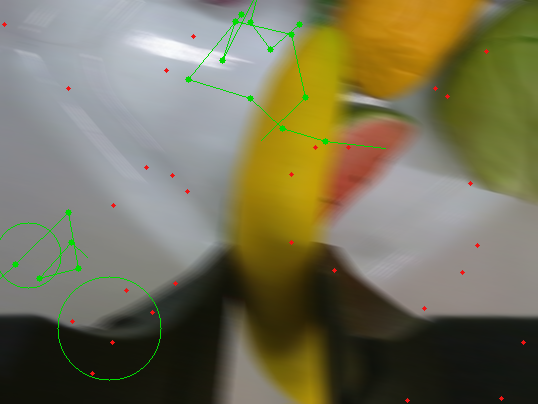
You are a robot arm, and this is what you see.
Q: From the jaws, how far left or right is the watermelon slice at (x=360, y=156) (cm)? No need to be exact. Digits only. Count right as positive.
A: 4
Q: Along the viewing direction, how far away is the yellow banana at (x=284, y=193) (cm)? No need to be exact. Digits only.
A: 11
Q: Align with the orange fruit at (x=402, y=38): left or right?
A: right
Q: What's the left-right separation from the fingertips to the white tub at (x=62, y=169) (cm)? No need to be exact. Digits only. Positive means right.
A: -13
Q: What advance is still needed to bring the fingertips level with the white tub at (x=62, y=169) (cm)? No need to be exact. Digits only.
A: 7
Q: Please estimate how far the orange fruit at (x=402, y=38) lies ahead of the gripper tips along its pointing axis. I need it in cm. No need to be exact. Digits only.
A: 8
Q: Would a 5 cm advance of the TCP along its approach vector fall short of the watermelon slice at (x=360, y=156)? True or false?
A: true
